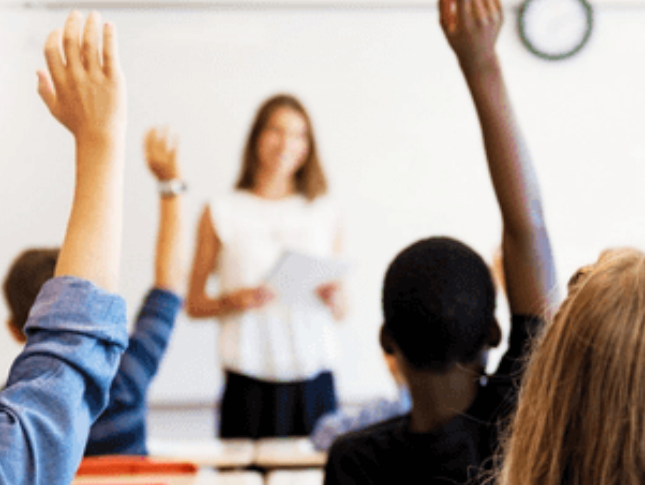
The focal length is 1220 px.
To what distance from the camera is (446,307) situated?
6.51ft

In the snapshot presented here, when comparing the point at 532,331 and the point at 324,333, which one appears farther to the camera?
the point at 324,333

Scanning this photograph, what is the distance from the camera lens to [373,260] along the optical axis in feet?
16.3

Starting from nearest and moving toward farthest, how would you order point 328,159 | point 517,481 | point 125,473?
point 517,481, point 125,473, point 328,159

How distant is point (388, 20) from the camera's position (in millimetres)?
5002

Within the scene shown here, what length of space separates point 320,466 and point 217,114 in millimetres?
2189

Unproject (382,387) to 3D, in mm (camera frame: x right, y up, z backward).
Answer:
(246, -592, -4973)

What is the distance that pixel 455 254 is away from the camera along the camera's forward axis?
2031 millimetres

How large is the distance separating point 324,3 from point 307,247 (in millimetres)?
1241

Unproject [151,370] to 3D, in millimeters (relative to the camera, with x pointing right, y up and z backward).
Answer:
(-352, -265, -2569)

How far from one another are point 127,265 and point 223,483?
99.6 inches

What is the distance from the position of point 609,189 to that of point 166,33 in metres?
1.92

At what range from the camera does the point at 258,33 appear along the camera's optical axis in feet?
16.3

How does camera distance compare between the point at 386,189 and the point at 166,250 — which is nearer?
the point at 166,250

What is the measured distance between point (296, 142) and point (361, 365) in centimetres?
112

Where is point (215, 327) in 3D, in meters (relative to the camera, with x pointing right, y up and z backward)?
(-0.42, -0.34, -4.94)

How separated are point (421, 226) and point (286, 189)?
85 cm

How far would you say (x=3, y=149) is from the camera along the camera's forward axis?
5.04 metres

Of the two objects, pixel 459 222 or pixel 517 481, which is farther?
pixel 459 222

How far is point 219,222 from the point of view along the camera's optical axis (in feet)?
13.8

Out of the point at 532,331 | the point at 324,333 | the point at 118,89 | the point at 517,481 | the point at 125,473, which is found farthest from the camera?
the point at 324,333

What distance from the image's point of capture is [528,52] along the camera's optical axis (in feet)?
16.5

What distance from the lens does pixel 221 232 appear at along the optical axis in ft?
13.8
